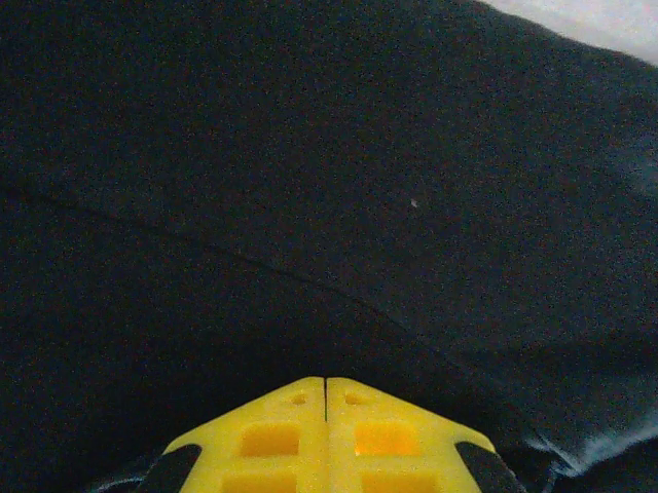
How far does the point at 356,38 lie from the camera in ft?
0.360

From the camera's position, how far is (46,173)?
9.7 centimetres

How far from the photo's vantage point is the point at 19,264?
0.308 feet

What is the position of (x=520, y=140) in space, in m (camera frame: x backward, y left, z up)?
(-0.125, -0.062, 0.034)

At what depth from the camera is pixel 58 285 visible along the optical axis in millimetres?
96

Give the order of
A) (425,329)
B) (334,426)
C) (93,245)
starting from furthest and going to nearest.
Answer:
(425,329) → (93,245) → (334,426)

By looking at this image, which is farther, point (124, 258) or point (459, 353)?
point (459, 353)

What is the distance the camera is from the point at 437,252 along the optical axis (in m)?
0.122

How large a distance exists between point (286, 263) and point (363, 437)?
0.053 metres

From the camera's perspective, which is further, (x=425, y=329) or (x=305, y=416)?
(x=425, y=329)

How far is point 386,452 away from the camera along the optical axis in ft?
0.237

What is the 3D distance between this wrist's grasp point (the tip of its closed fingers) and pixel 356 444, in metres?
0.029

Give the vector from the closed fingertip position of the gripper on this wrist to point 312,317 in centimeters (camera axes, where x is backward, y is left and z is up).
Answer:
(-1.4, 0.4, 1.7)

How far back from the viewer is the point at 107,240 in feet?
0.320

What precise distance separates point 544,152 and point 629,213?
0.040 meters

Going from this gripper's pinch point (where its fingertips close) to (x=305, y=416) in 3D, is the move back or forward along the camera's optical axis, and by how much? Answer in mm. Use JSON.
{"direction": "back", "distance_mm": 22}

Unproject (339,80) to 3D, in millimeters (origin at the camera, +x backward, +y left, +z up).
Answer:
(-110, -5, 46)

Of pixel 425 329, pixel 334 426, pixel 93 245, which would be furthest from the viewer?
pixel 425 329

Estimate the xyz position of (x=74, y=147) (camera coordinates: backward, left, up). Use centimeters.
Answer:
(-9.8, 6.1, 2.5)

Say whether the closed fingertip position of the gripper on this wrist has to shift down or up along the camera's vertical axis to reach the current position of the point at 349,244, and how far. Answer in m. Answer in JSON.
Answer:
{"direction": "up", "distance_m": 0.036}

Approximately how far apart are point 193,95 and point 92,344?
0.219ft

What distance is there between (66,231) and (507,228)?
12.3 cm

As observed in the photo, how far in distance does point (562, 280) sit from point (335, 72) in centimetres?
9.8

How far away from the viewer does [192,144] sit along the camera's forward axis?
0.340ft

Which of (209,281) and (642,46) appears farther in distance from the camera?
(642,46)

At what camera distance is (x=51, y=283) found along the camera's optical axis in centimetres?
9.5

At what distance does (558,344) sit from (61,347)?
143 millimetres
